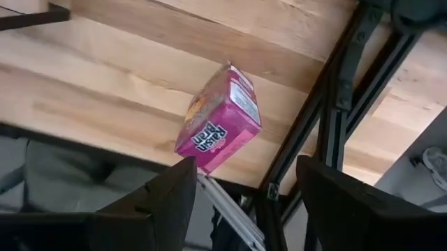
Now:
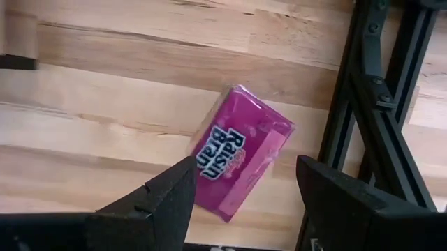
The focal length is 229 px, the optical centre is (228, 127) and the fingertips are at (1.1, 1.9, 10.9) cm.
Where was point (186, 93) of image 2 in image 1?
[193, 60]
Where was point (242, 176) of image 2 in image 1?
[221, 152]
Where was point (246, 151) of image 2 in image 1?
[226, 140]
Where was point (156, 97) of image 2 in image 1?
[167, 59]
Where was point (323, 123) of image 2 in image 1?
[301, 102]
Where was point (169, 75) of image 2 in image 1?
[180, 42]
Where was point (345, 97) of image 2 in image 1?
[321, 89]
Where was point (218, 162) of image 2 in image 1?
[207, 143]
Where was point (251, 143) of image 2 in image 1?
[230, 136]
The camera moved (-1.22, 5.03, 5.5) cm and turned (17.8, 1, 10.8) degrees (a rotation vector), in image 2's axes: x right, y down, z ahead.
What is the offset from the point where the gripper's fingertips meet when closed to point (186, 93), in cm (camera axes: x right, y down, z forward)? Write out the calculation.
In image 1: (193, 60)
Lens distortion: small
Without the rotation = (193, 60) rotated by (-17.8, -1, -10.8) degrees = (185, 140)
Disparity in y = 140 − 93 = 47 px
Pixels from centre = 140 − 127 = 13 px
Depth = (focal length × move down − pixels from centre × move ahead) / disparity = (229 × 5.03 − 13 × 5.5) / 47 = (1151.87 − 71.5) / 47 = 1080.37 / 47 = 23.0 cm
Right of the camera = (x − centre x) × depth / focal length = (186 − 228) × 23.0 / 229 = -4.2 cm
Down from the camera = (y − centre y) × depth / focal length = (93 − 127) × 23.0 / 229 = -3.4 cm
From the fingertips = (right, down, depth) − fingertips = (-4.2, -3.4, 23.0) − (1.1, 1.9, 10.9) = (-5.3, -5.3, 12.1) cm
Would the fingertips close on that exact spot? no
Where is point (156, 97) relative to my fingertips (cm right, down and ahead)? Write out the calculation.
In image 1: (167, 59)
Lens distortion: small
Without the rotation = (167, 59) rotated by (-17.8, -1, -10.8) degrees = (160, 144)
Disparity in y = 144 − 97 = 47 px
Pixels from centre = 144 − 127 = 17 px
Depth = (focal length × move down − pixels from centre × move ahead) / disparity = (229 × 5.03 − 17 × 5.5) / 47 = (1151.87 − 93.5) / 47 = 1058.37 / 47 = 22.5 cm
Right of the camera = (x − centre x) × depth / focal length = (156 − 228) × 22.5 / 229 = -7.1 cm
Down from the camera = (y − centre y) × depth / focal length = (97 − 127) × 22.5 / 229 = -2.9 cm
From the fingertips = (right, down, depth) − fingertips = (-7.1, -2.9, 22.5) − (1.1, 1.9, 10.9) = (-8.2, -4.8, 11.6) cm
Would the fingertips close on that exact spot? no
